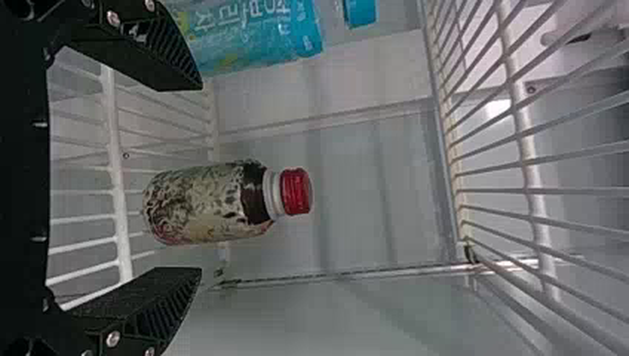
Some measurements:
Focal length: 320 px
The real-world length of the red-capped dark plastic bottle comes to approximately 13 centimetres.
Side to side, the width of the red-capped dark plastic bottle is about 6 centimetres.
